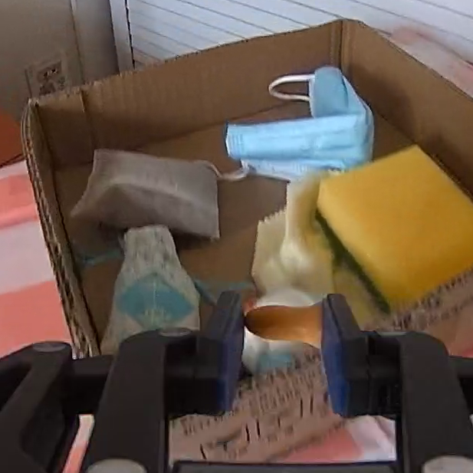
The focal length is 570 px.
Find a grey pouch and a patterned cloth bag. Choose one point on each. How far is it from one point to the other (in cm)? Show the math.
Grey pouch: at (153, 193), depth ≈ 31.2 cm
Patterned cloth bag: at (153, 293), depth ≈ 26.4 cm
Difference across the image ≈ 4.7 cm
Depth difference = 31.2 - 26.4 = 4.8 cm
Straight-line distance = √(difference across the image² + depth difference²) = √(4.7² + 4.8²) = 6.7 cm
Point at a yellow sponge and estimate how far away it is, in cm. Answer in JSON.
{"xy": [406, 224], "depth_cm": 29.1}
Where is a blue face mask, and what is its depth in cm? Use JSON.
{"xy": [307, 132], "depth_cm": 32.9}
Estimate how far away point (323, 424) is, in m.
0.237
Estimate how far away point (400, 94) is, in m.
0.402
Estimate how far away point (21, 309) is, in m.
0.302
